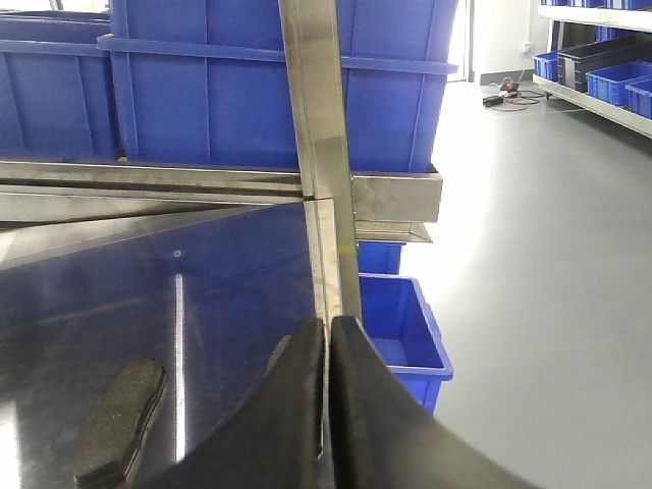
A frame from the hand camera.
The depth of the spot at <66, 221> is 67.1 centimeters.
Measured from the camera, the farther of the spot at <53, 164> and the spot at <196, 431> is the spot at <53, 164>.
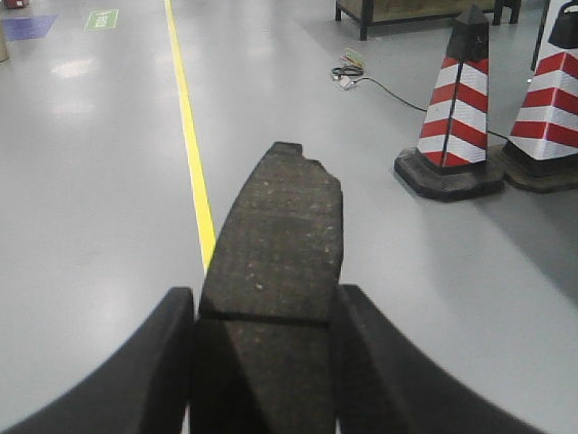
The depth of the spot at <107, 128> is 260.7 centimeters.
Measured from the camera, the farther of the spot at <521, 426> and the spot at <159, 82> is the spot at <159, 82>.
